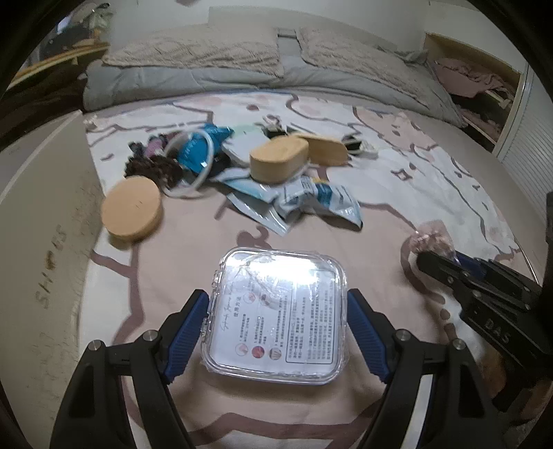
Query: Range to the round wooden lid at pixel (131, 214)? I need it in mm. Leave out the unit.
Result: 165
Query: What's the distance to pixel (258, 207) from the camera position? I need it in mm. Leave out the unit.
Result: 202
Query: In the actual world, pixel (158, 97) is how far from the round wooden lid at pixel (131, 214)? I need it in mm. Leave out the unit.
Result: 625
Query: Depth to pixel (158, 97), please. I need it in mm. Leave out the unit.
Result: 519
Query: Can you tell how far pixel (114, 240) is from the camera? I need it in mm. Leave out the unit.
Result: 168
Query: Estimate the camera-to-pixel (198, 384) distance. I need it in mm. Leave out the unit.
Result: 102
